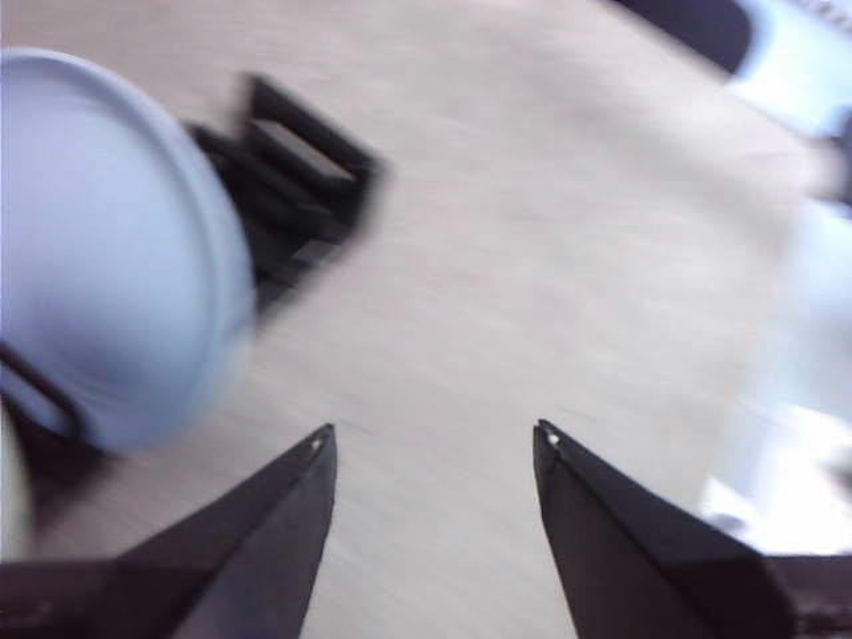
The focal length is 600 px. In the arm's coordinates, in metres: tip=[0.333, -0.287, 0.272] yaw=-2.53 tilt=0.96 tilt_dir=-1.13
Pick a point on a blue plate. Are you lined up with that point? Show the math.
Blue plate: at (112, 240)
Going straight down, the gripper lands at: (333, 615)
Error right in the picture ≈ -0.129 m
Error up in the picture ≈ 0.145 m
Picture right, in the arm's axes = (cos(yaw), sin(yaw)) = (cos(-2.53), sin(-2.53)) = (-0.819, -0.574)
Picture up, in the arm's axes = (-sin(yaw), cos(yaw)) = (0.574, -0.819)
Move = error right · picture right + error up · picture up = -0.129 · (-0.819, -0.574) + 0.145 · (0.574, -0.819) = (0.189, -0.045) m
New position = tip + move = (0.333, -0.287) + (0.189, -0.045) = (0.522, -0.332) m
Length of the move = √(0.189² + (-0.045)²) = 0.194 m
Lined up (within 0.02 m)? 0.194 ≥ 0.02, so no
